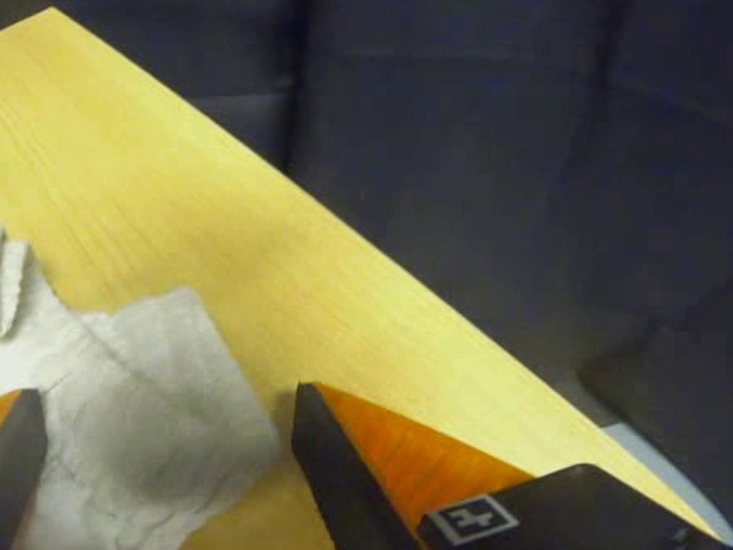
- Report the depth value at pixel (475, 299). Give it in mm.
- Close to 589mm.
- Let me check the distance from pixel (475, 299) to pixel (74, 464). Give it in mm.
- They're about 512mm apart.
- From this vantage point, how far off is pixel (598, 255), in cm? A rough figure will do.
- It's roughly 51cm from the lens.
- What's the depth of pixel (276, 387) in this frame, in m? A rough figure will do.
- Pixel (276, 387) sits about 0.15m away.
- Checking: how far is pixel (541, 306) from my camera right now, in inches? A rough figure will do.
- Around 23in.
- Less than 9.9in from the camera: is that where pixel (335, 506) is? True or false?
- True
